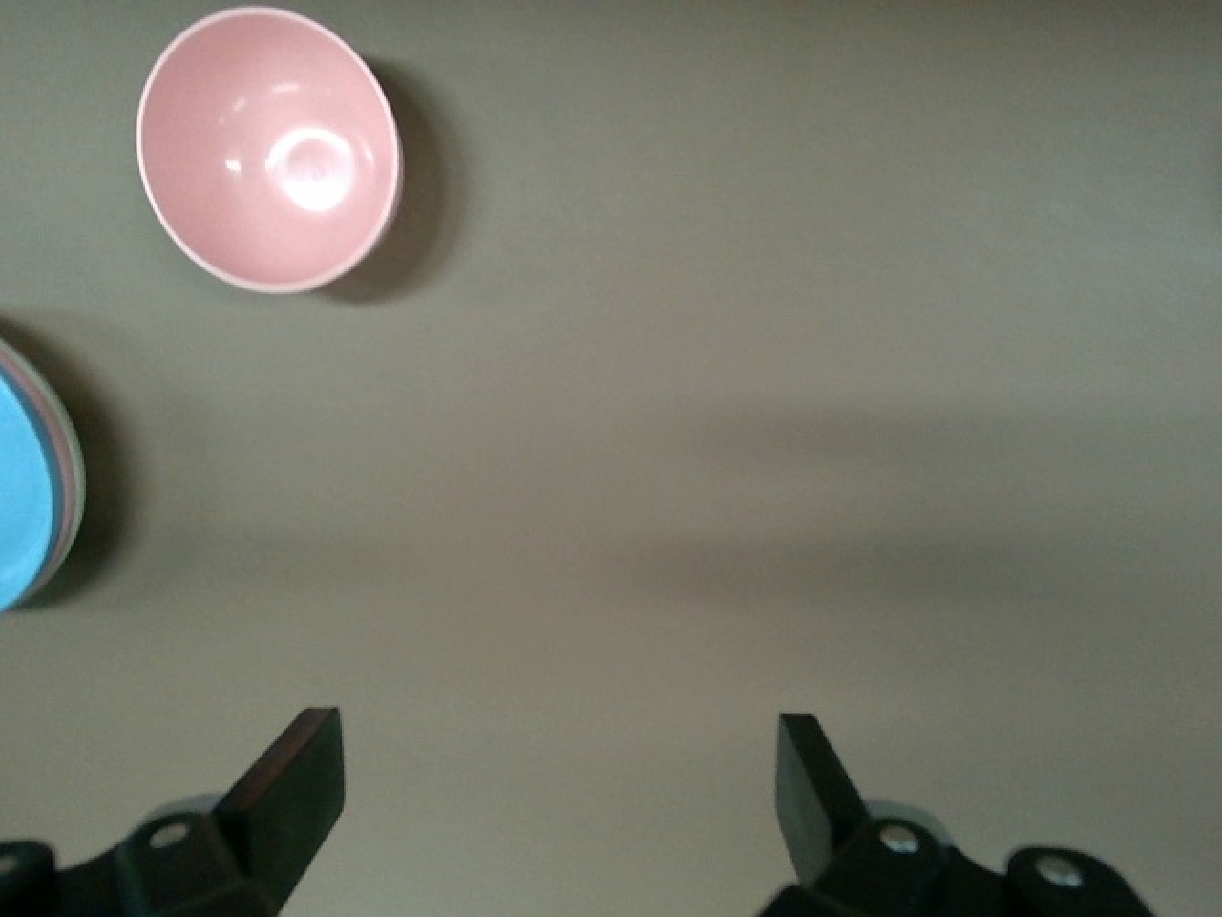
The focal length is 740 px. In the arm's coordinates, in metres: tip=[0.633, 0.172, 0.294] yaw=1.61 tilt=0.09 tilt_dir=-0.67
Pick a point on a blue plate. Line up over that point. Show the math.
Blue plate: at (21, 488)
Spot straight below the gripper: (620, 472)
Offset right in the picture: about -0.362 m
Offset up in the picture: about -0.002 m
Picture right, in the arm's axes = (cos(yaw), sin(yaw)) = (cos(1.61), sin(1.61)) = (-0.039, 0.999)
Picture up, in the arm's axes = (-sin(yaw), cos(yaw)) = (-0.999, -0.039)
Move = offset right * picture right + offset up * picture up = -0.362 * (-0.039, 0.999) + (-0.002) * (-0.999, -0.039) = (0.016, -0.362) m
New position = tip + move = (0.633, 0.172) + (0.016, -0.362) = (0.649, -0.190) m
Distance to move = sqrt(0.016^2 + (-0.362)^2) = 0.362 m
Lined up before the move (within 0.02 m)? 0.362 >= 0.02, so no
